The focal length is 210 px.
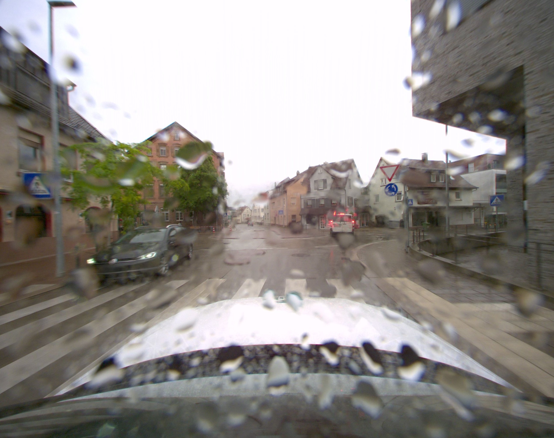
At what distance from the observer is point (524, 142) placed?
17.8ft

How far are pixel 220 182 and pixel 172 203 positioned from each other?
6.93m

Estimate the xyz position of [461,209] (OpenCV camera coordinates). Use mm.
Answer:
(25093, -1201, 28812)

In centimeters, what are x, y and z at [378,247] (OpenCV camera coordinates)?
(457, 136, 966)

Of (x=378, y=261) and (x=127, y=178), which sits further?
(x=127, y=178)

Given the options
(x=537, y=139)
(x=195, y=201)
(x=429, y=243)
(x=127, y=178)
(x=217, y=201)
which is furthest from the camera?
(x=217, y=201)

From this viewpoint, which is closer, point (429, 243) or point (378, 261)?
point (378, 261)

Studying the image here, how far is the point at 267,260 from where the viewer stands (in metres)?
7.53

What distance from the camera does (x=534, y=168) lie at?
5.36 metres

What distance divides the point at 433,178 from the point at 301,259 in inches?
1176

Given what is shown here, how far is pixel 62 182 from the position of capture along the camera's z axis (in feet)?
20.8

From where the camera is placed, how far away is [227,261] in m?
7.24

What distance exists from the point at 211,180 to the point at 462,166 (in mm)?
43963

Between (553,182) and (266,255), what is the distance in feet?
27.7

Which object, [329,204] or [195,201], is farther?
[329,204]

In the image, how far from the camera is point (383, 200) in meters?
30.7

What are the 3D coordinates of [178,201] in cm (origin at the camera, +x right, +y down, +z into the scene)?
(-1327, -205, 2693)

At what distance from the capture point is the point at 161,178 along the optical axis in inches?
431

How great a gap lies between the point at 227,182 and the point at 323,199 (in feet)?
48.5

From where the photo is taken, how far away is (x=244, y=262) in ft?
23.2

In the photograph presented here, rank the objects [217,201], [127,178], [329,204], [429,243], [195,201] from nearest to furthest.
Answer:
[127,178] < [429,243] < [195,201] < [329,204] < [217,201]

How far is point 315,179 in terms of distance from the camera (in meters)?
30.1

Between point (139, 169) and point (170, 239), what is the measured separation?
4.05 metres
